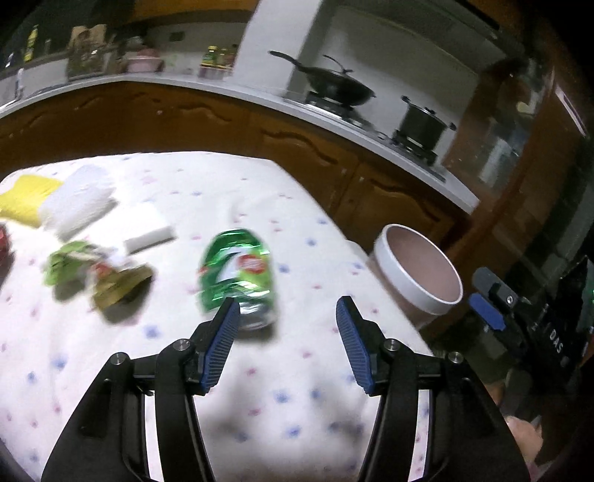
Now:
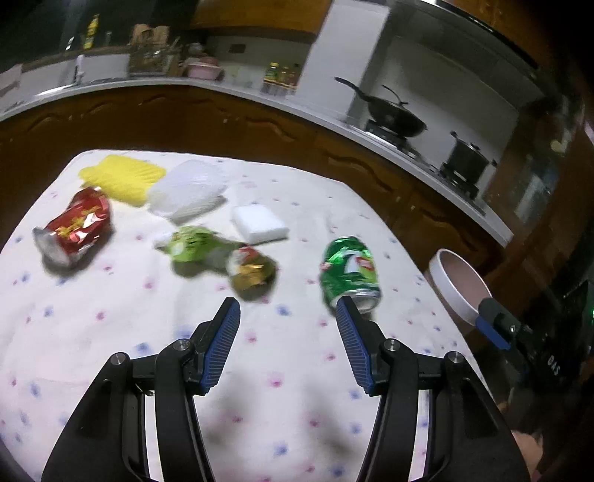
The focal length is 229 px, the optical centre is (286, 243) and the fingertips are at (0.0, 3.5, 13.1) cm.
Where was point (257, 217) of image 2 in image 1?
[137, 219]
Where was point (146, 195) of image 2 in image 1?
[39, 214]
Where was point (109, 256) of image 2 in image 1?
[9, 286]
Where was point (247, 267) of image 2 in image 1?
[101, 286]
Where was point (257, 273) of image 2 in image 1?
[113, 291]
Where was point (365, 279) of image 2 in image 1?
[246, 287]
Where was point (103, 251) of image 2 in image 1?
[6, 280]
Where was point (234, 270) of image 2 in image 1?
[91, 291]
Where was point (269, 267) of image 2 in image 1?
[131, 281]
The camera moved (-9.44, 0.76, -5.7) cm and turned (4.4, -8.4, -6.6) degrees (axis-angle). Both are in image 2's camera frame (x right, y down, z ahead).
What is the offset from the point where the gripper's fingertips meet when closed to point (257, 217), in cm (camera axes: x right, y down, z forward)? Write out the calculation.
Match in image 1: (137, 219)
Lens distortion: too large to triangulate
Depth ≈ 30.0 cm
Right of the camera = (x - centre x) · depth / focal length = (257 - 286) · 30.0 / 229 = -3.8 cm
Down from the camera = (y - centre y) · depth / focal length = (217 - 243) · 30.0 / 229 = -3.4 cm
Offset = (right, down, depth) - fingertips = (-3.8, -3.4, 30.0) - (0.0, 3.5, 13.1) = (-3.8, -6.9, 16.9) cm
Is that point where the fingertips would close? no
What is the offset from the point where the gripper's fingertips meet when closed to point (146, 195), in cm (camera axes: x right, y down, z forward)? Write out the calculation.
Match in image 1: (39, 214)
Lens distortion: too large to triangulate
Depth ≈ 25.3 cm
Right of the camera ≈ -18.1 cm
Down from the camera ≈ -6.2 cm
Offset = (right, down, depth) - fingertips = (-18.1, -6.2, 25.3) - (0.0, 3.5, 13.1) = (-18.1, -9.7, 12.2) cm
Is that point where the fingertips would close? no
